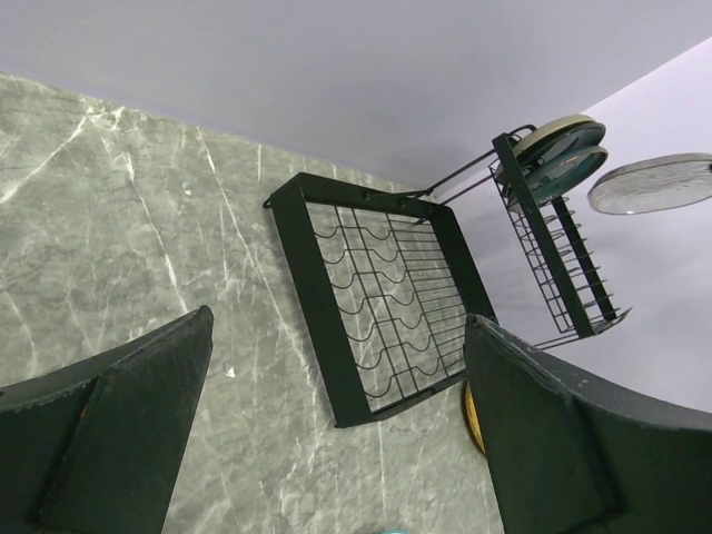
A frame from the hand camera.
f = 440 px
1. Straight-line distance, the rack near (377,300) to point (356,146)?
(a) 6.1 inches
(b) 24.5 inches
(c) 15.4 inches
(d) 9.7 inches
d
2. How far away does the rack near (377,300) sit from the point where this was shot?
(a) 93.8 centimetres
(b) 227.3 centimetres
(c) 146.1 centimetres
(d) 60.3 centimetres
d
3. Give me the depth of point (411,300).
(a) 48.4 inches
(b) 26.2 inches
b
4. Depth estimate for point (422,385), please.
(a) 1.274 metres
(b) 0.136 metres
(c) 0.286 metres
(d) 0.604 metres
d
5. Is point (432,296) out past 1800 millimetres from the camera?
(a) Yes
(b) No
b
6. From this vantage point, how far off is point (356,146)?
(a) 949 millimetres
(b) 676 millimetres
b
